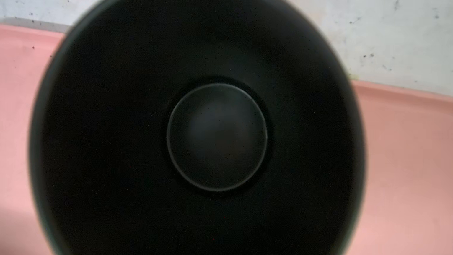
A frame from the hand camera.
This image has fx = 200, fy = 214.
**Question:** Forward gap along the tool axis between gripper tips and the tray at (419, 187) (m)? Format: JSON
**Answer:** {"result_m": 0.041}

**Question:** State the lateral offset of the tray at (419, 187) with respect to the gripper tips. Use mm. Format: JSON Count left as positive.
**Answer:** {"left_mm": -139}

